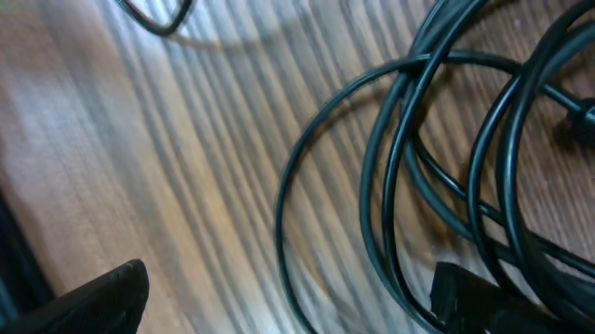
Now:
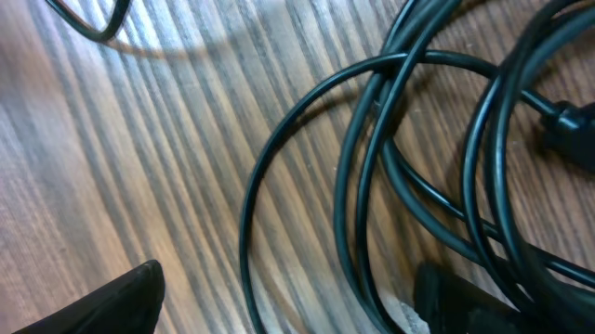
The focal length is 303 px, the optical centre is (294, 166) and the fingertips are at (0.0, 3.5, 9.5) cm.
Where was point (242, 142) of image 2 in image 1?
[291, 120]
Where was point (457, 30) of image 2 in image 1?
[485, 26]
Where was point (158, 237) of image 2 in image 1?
[215, 206]
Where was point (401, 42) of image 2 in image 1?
[427, 43]
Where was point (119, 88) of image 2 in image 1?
[179, 73]
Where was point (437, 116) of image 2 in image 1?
[462, 108]
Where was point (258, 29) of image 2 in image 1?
[309, 15]
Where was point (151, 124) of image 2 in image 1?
[207, 105]
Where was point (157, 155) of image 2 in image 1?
[213, 132]
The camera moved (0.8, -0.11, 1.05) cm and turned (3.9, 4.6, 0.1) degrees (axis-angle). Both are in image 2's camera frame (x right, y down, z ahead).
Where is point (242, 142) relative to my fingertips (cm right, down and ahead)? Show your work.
In image 1: (291, 120)
Lens distortion: small
Corrected for the turn = (291, 120) rotated by (-3.9, -4.6, -0.1) degrees = (267, 141)
Disparity in x = 267 - 242 = 25 px
Pixels from centre = 267 - 294 = -27 px
Depth = (focal length * move right - pixels from centre * move ahead) / disparity = (303 * 0.8 - (-27) * 1.05) / 25 = (242.4 - (-28.35)) / 25 = 270.75 / 25 = 10.8 cm
Right of the camera = (x - centre x) * depth / focal length = (242 - 294) * 10.8 / 303 = -1.9 cm
Down from the camera = (y - centre y) * depth / focal length = (142 - 166) * 10.8 / 303 = -0.9 cm
Offset = (right, down, depth) - fingertips = (-1.9, -0.9, 10.8) - (0.0, 3.5, 9.5) = (-1.9, -4.4, 1.3) cm
Between the fingers? no
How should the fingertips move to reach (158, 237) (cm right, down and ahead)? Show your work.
In image 1: (215, 206)
Lens distortion: small
Corrected for the turn = (215, 206) rotated by (-3.9, -4.6, -0.1) degrees = (187, 229)
Disparity in x = 187 - 158 = 29 px
Pixels from centre = 187 - 294 = -107 px
Depth = (focal length * move right - pixels from centre * move ahead) / disparity = (303 * 0.8 - (-107) * 1.05) / 29 = (242.4 - (-112.35)) / 29 = 354.75 / 29 = 12.2 cm
Right of the camera = (x - centre x) * depth / focal length = (158 - 294) * 12.2 / 303 = -5.5 cm
Down from the camera = (y - centre y) * depth / focal length = (237 - 166) * 12.2 / 303 = 2.9 cm
Offset = (right, down, depth) - fingertips = (-5.5, 2.9, 12.2) - (0.0, 3.5, 9.5) = (-5.5, -0.6, 2.7) cm
Between the fingers? no
